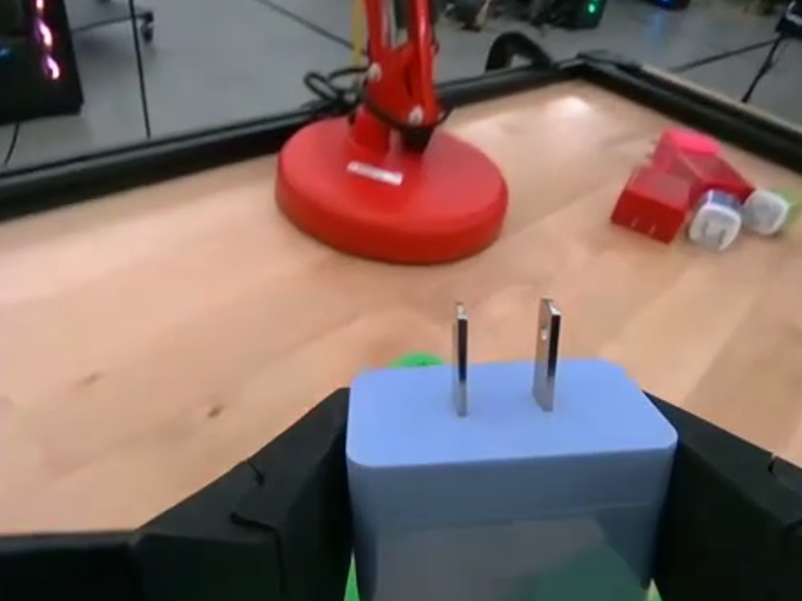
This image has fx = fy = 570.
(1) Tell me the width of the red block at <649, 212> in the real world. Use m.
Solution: About 0.045 metres across.
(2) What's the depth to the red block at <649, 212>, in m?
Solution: Approximately 0.388 metres.
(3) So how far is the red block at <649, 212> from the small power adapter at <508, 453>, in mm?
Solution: Looks like 351 millimetres.
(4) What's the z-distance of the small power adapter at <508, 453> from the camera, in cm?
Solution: That's 7.6 centimetres.
